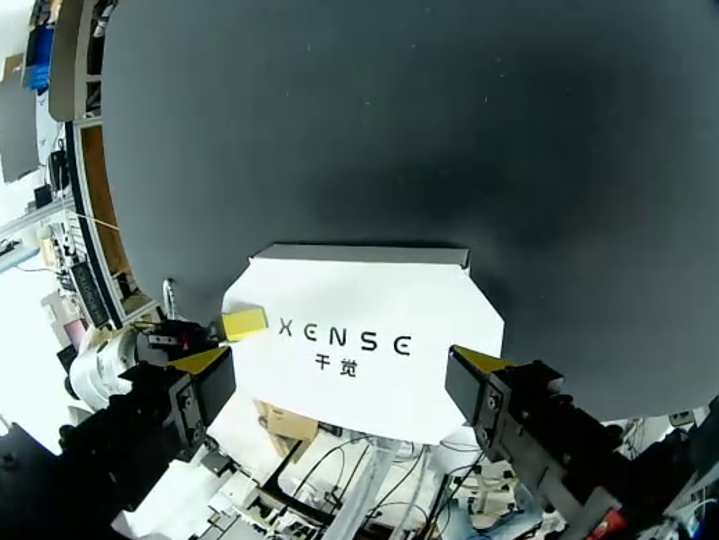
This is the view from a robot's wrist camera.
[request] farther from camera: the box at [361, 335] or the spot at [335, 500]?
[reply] the spot at [335, 500]
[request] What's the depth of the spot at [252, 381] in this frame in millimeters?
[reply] 251 millimetres
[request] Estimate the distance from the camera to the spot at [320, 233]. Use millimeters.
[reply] 270 millimetres
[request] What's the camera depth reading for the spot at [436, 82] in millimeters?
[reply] 175 millimetres
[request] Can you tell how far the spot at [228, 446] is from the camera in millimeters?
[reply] 3301 millimetres
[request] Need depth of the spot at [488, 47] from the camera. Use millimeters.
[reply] 147 millimetres
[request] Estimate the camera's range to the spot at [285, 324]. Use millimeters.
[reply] 242 millimetres
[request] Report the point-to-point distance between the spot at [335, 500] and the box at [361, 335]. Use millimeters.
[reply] 3364 millimetres
